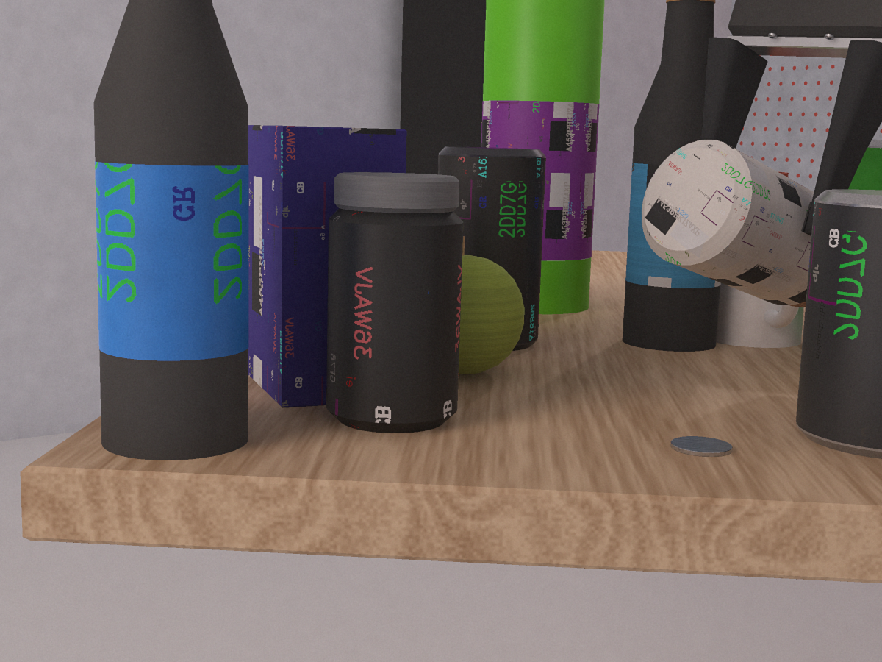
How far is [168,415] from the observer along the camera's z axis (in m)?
0.443

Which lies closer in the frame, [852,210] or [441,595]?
[852,210]

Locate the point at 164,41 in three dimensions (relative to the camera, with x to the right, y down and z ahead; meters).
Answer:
(-0.104, -0.109, 0.426)

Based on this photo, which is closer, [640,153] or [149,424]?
[149,424]

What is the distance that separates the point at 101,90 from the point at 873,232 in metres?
0.313

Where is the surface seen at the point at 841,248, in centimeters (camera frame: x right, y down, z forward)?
(16.8, -3.5, 47.6)

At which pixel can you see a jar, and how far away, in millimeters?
(730, 221), 544 millimeters

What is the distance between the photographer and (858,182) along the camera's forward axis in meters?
0.701

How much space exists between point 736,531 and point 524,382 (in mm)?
205

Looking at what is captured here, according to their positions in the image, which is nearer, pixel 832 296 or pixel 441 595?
pixel 832 296

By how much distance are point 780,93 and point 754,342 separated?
12.174 feet

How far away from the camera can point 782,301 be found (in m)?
0.618

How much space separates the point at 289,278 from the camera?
525mm

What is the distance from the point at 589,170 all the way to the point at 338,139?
35.7 cm

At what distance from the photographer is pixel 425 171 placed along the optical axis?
11.543ft

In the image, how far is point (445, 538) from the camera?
42.7 cm

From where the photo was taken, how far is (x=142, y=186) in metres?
0.428

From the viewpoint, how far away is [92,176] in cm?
304.4
